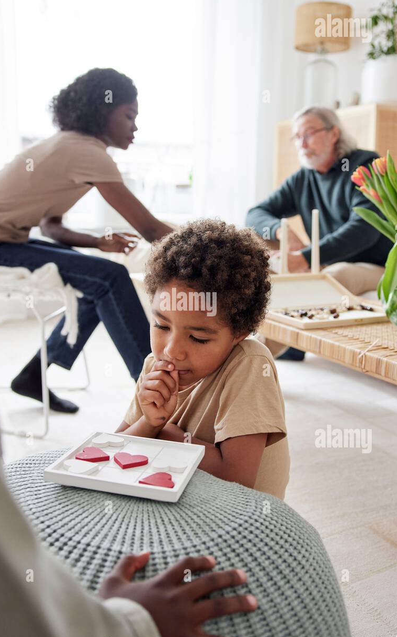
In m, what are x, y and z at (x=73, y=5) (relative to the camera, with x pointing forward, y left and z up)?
(3.41, 0.73, 1.83)

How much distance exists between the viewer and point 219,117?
12.6 feet

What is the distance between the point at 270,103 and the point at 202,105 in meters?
0.54

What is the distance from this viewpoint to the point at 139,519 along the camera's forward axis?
0.64 meters

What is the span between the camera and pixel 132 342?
6.20 feet

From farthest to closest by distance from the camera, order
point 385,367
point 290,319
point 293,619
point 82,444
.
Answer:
point 290,319 → point 385,367 → point 82,444 → point 293,619

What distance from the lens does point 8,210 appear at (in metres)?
1.89

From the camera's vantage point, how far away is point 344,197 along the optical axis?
2.74 metres

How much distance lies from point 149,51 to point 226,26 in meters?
0.56

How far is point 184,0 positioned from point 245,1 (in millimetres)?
404

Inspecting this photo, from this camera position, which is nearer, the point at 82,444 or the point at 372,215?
the point at 82,444

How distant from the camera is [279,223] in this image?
110 inches

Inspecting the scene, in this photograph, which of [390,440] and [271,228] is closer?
[390,440]

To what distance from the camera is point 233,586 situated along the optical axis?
0.57 meters

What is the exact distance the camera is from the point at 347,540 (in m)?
1.32

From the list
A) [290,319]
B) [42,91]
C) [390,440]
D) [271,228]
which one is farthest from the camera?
[42,91]

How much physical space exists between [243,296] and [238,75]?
10.8 feet

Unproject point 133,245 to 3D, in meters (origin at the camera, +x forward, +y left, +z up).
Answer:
(1.99, 0.22, 0.25)

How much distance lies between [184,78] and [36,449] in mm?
2804

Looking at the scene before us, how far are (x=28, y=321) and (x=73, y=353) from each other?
163cm

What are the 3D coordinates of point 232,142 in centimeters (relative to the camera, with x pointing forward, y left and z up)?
(387, -22, 116)

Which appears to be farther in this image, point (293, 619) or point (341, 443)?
point (341, 443)

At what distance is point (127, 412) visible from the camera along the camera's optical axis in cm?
102
